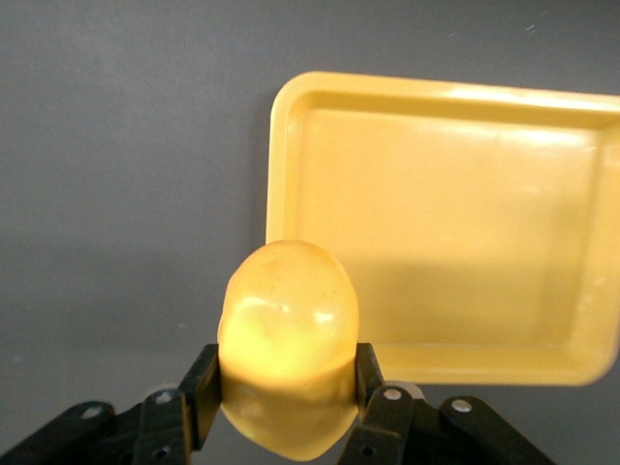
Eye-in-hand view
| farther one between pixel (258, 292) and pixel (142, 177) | pixel (142, 177) |
